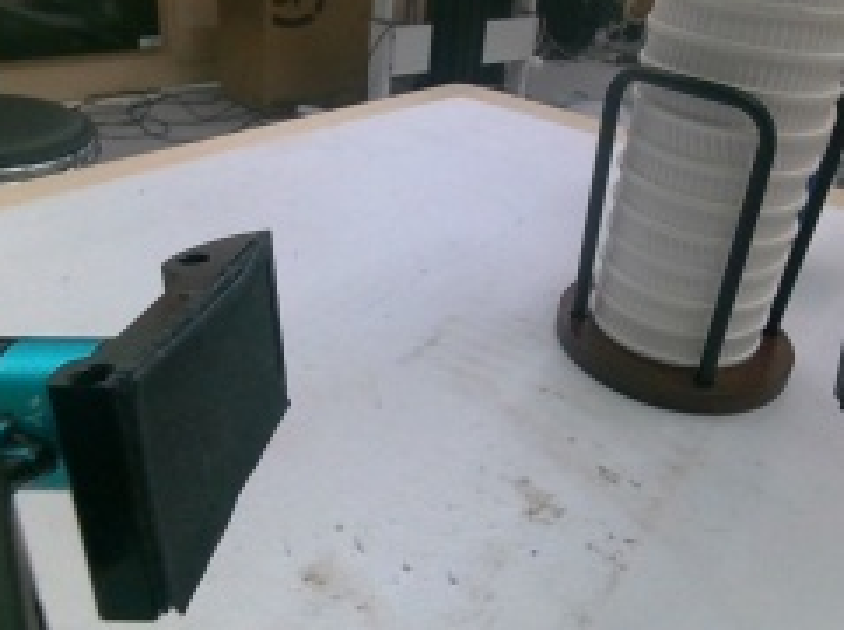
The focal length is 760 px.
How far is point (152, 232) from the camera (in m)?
0.394
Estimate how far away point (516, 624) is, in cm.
21.0
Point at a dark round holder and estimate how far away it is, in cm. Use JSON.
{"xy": [709, 390], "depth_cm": 30.6}
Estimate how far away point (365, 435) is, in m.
0.274
